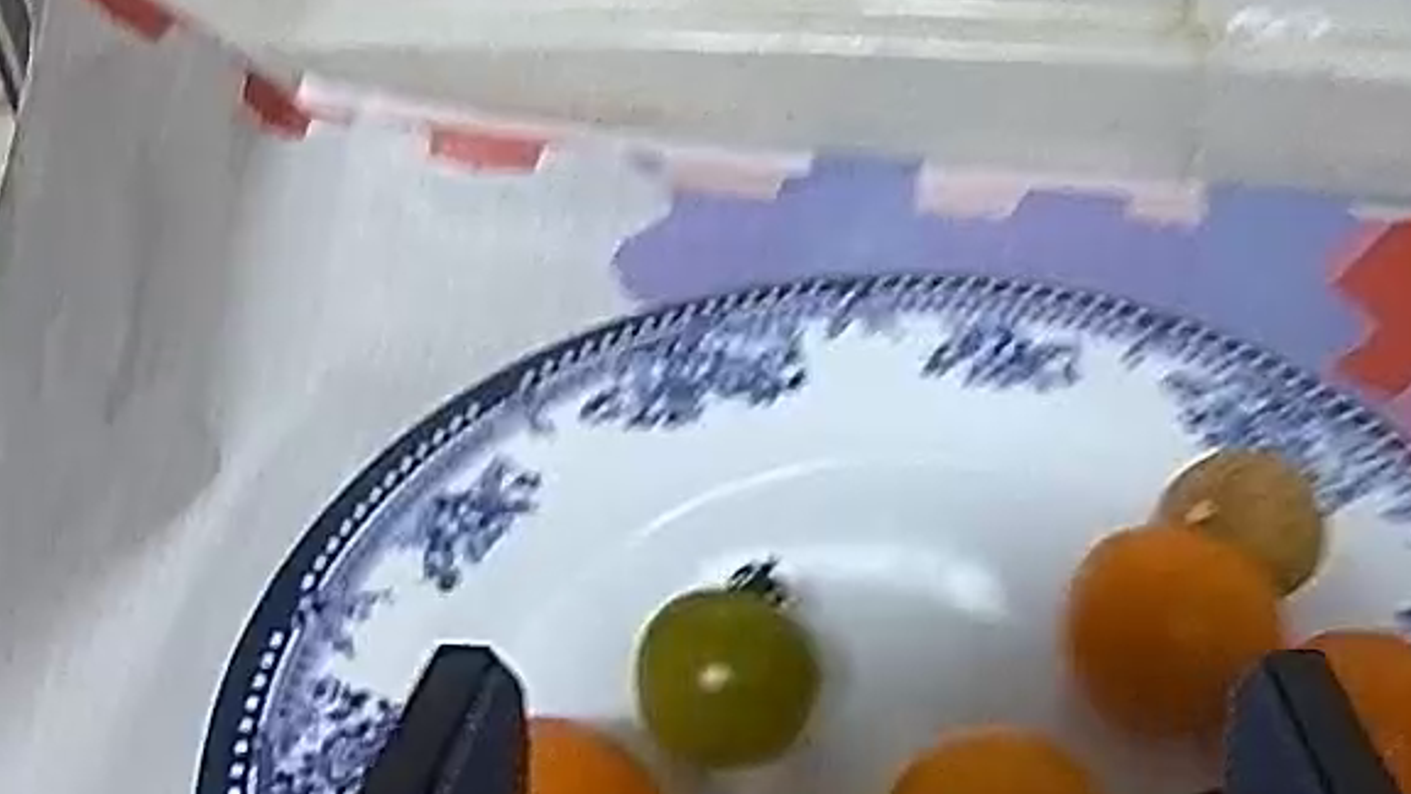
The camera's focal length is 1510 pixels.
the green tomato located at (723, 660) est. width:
27 millimetres
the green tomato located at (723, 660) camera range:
216 millimetres
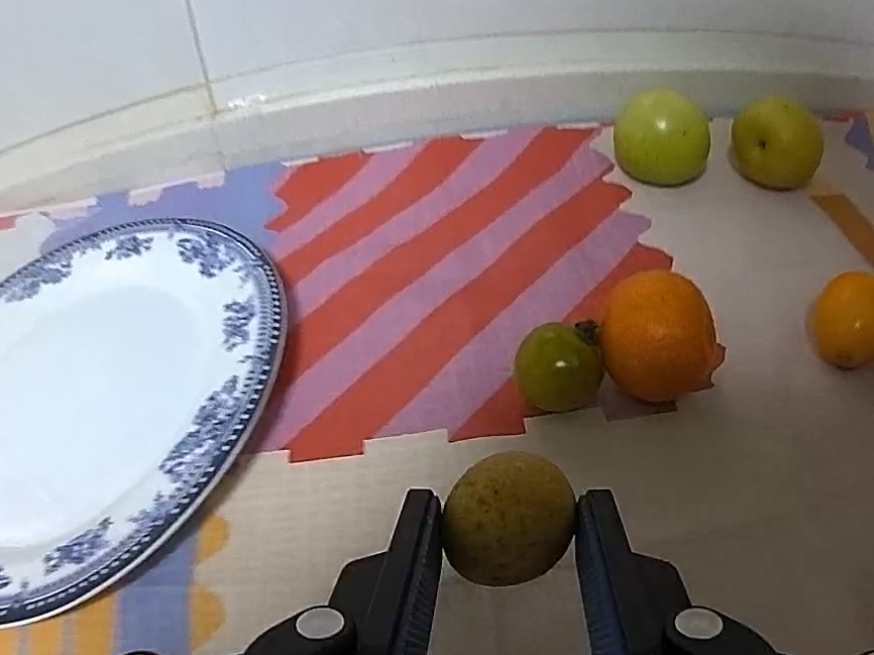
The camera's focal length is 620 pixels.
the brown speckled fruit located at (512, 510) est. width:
25 millimetres
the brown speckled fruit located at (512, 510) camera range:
111 millimetres
